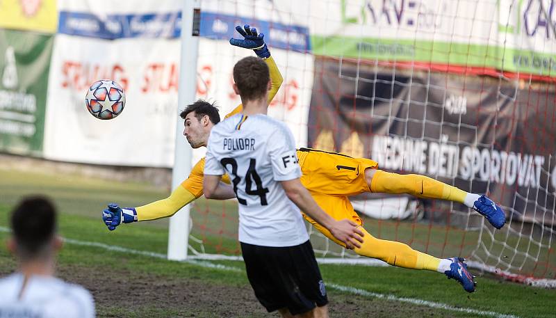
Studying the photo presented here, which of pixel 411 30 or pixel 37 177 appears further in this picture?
pixel 37 177

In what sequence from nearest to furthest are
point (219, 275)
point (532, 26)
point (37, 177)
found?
point (219, 275)
point (532, 26)
point (37, 177)

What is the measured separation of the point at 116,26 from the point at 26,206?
2956cm

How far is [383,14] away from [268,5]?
2108 mm

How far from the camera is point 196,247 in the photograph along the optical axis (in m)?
21.0

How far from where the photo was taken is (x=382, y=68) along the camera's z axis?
27.5 metres

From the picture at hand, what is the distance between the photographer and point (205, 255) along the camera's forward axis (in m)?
19.7

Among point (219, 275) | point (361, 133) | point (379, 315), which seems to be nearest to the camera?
point (379, 315)

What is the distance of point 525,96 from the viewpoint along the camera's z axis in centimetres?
2428

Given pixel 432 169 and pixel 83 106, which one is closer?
pixel 432 169

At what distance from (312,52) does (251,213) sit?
58.3 feet

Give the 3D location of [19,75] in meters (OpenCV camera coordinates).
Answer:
(-5.91, -1.90, 37.97)

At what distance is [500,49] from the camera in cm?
2477

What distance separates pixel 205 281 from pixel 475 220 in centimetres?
992

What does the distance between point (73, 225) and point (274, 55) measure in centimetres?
459

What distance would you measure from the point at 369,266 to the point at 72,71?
18.1 m

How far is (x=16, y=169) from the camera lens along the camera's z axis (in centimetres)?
3812

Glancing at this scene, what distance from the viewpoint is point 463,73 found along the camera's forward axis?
26.4 metres

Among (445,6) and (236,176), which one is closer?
(236,176)

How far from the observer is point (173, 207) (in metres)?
12.9

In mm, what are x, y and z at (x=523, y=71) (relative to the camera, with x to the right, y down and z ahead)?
(3573, -1274, 24187)

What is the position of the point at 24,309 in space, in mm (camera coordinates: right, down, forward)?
(-866, 513, 5687)

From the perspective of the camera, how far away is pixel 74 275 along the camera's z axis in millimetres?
16562
